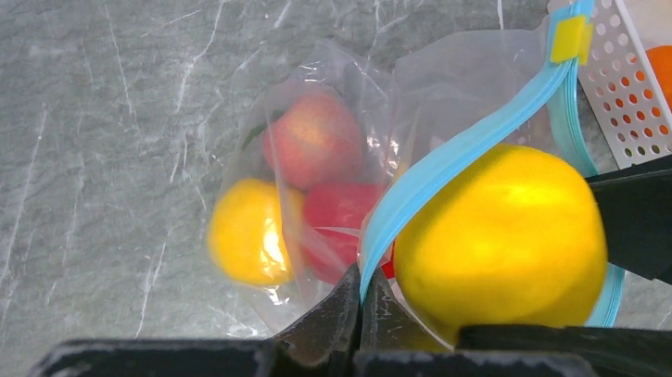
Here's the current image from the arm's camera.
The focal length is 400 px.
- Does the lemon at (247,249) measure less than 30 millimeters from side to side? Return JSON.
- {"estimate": false}
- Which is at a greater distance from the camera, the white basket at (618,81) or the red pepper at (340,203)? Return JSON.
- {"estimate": "white basket"}
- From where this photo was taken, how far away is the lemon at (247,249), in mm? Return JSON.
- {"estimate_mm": 257}
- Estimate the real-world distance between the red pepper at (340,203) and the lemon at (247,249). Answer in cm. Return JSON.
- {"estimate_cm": 6.7}
